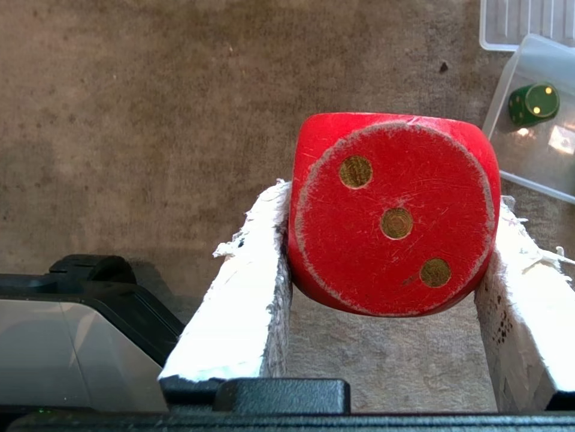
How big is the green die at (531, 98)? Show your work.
Actual size ≈ 5.0 cm
Edges: (527, 86), (539, 122)
Size in the image = √((539 − 527)² + (122 − 86)²) = 38 px
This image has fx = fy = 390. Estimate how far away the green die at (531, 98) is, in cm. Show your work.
Depth = focal length × actual size / size in the image = 390 × 5.0 / 38 = 51.3 cm
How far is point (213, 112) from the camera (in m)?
0.557
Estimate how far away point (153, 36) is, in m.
0.553
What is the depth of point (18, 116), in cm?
55.8
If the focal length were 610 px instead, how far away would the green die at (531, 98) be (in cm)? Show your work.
Depth = focal length × actual size / size in the image = 610 × 5.0 / 38 = 80.3 cm
